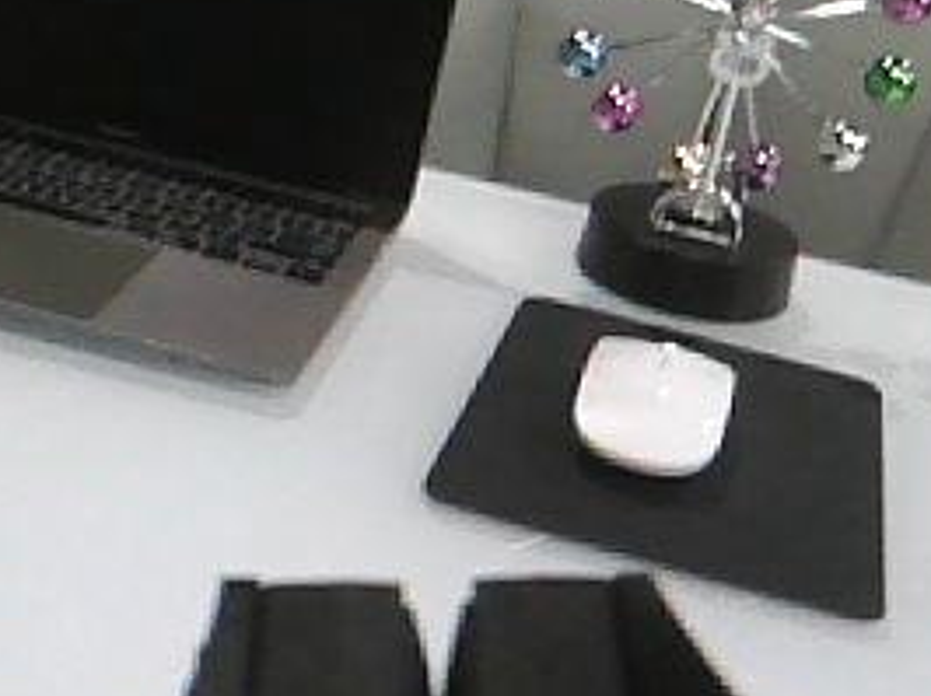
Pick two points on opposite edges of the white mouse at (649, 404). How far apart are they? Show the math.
Actual size ≈ 5.7 cm
Edge pixels: (579, 381), (722, 429)
Apparent size = √((722 − 579)² + (429 − 381)²) = 151 px
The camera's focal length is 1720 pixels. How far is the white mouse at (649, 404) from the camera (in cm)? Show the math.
Depth = focal length × actual size / apparent size = 1720 × 5.7 / 151 = 64.9 cm
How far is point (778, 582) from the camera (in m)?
0.592
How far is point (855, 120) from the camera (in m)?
1.039
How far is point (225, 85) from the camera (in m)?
0.846
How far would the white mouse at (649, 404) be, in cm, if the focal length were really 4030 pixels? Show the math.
Depth = focal length × actual size / apparent size = 4030 × 5.7 / 151 = 152.1 cm
